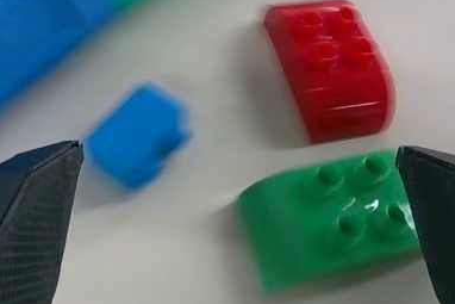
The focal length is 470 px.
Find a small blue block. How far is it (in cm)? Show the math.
Pixel: (132, 143)
Edges: (106, 172), (177, 101)
Size in pixels = √((177 − 106)² + (172 − 101)²) = 100 px
Physical size ≈ 3.4 cm
Depth = focal length × physical size ÷ size in pixels = 470 × 3.4 ÷ 100 = 16.0 cm
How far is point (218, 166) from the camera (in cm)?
16.4
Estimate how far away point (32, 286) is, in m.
0.073
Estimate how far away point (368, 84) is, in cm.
16.8
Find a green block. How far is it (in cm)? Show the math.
Pixel: (331, 217)
Edges: (314, 166), (341, 271)
Size in pixels = √((341 − 314)² + (271 − 166)²) = 108 px
Physical size ≈ 3.1 cm
Depth = focal length × physical size ÷ size in pixels = 470 × 3.1 ÷ 108 = 13.5 cm
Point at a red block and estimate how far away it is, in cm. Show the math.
Pixel: (331, 60)
Edges: (309, 3), (361, 135)
Size in pixels = √((361 − 309)² + (135 − 3)²) = 142 px
Physical size ≈ 5.6 cm
Depth = focal length × physical size ÷ size in pixels = 470 × 5.6 ÷ 142 = 18.5 cm
